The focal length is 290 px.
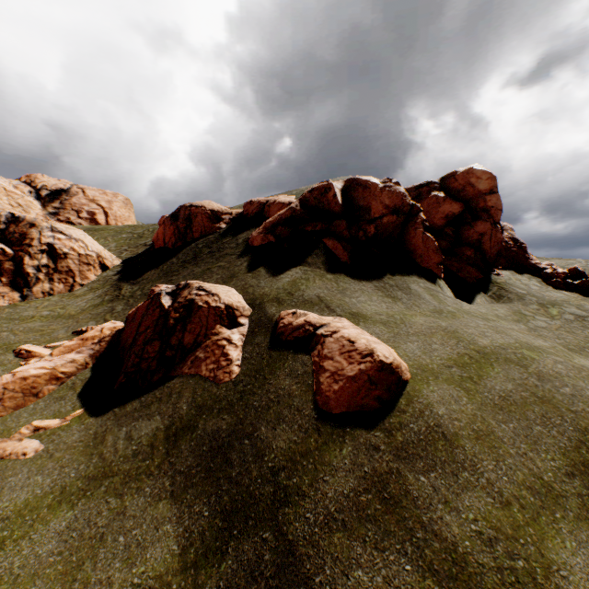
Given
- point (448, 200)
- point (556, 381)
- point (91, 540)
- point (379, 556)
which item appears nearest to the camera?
point (379, 556)

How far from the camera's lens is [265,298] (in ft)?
41.4

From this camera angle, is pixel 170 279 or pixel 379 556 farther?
pixel 170 279

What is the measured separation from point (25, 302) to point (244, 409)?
18.0 meters

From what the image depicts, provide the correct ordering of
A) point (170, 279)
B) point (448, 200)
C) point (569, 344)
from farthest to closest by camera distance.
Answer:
1. point (448, 200)
2. point (170, 279)
3. point (569, 344)

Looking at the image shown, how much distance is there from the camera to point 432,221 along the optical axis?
23.2 m

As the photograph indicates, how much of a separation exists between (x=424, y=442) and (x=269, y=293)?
8142 millimetres

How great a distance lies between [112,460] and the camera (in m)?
8.23

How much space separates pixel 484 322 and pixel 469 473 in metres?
8.57

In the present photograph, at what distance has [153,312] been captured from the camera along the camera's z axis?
12.1 meters

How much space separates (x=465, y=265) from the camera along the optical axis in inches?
823

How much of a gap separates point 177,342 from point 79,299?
12.1 metres

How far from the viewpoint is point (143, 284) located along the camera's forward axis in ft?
62.6

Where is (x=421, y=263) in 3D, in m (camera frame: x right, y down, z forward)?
(7.49, -1.81, 17.31)

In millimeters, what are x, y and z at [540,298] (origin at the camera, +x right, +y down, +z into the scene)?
(15609, 263, 18672)

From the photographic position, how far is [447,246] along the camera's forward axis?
74.2 feet

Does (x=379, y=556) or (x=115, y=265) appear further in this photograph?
(x=115, y=265)

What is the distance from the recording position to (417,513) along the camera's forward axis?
5.87 meters

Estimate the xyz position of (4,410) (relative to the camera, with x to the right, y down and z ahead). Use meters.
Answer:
(-9.88, 3.96, 10.02)

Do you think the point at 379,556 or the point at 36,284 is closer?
the point at 379,556

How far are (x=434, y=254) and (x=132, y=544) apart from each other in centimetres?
1797

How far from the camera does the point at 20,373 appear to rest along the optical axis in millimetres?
10797

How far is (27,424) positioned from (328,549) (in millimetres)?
10271
